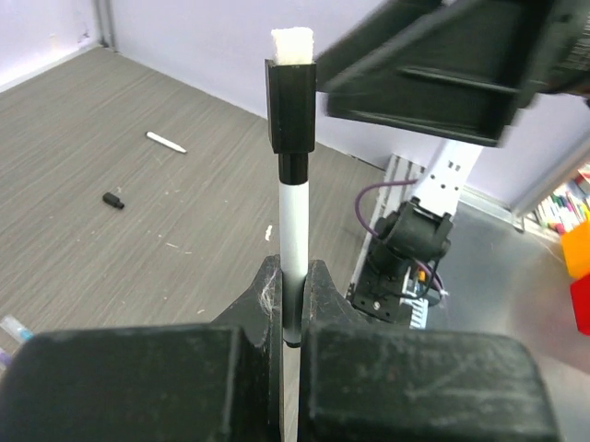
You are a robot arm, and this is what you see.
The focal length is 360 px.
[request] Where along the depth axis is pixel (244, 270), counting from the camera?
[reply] around 0.535 meters
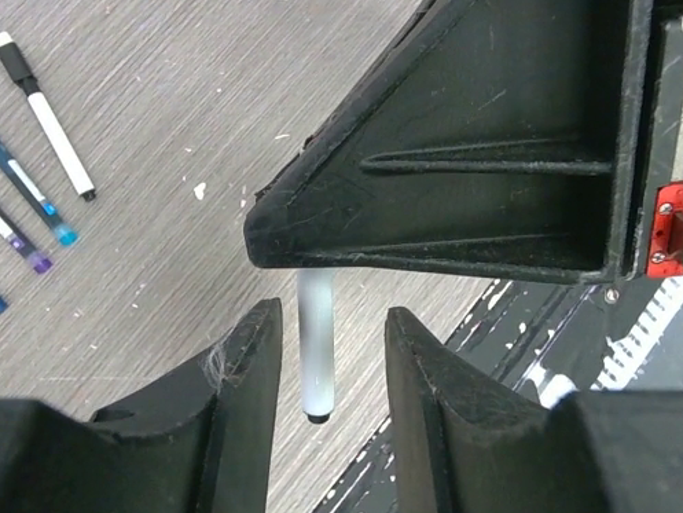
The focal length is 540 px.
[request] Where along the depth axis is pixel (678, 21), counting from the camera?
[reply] around 0.084 meters
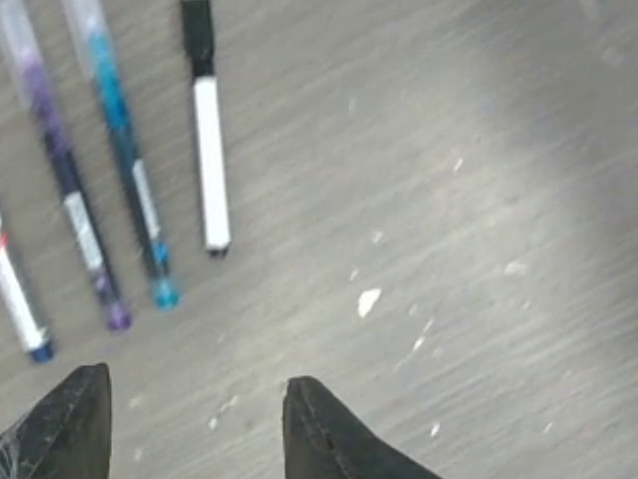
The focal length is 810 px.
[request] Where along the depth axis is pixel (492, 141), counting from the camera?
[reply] around 0.351 meters
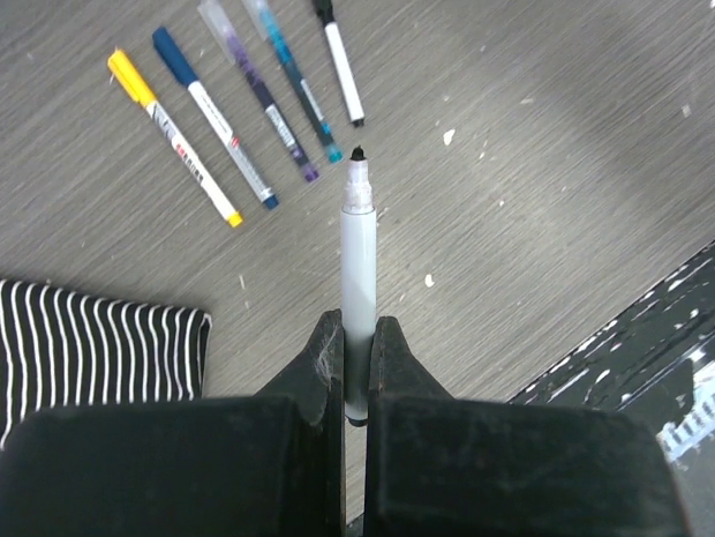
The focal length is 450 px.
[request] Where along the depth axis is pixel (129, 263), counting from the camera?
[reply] around 0.325 meters
